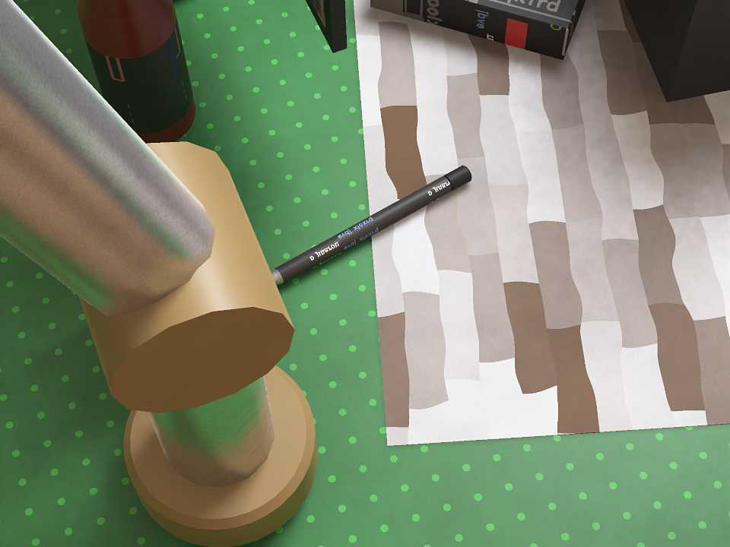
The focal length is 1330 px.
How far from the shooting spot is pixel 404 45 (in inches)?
32.19

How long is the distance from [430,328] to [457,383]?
3.5 cm

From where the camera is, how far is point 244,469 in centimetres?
63.3

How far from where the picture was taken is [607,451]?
68.5 centimetres

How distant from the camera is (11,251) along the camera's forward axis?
2.462ft

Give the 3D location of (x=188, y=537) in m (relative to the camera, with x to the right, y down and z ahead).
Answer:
(-0.087, 0.130, 0.654)

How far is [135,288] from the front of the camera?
461 millimetres

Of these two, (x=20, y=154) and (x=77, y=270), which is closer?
(x=20, y=154)

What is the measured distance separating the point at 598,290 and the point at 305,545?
0.213 meters

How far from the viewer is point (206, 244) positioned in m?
0.483

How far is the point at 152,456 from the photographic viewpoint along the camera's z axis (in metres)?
0.651

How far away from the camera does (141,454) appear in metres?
0.651

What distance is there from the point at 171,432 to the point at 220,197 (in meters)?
0.133

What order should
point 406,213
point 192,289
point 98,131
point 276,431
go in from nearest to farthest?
1. point 98,131
2. point 192,289
3. point 276,431
4. point 406,213

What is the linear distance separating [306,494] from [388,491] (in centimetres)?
4.2

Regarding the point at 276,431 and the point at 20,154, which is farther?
the point at 276,431

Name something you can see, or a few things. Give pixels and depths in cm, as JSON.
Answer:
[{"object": "pen", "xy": [371, 225], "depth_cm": 74.3}]

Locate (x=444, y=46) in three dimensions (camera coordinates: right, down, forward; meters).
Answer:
(0.049, -0.139, 0.817)
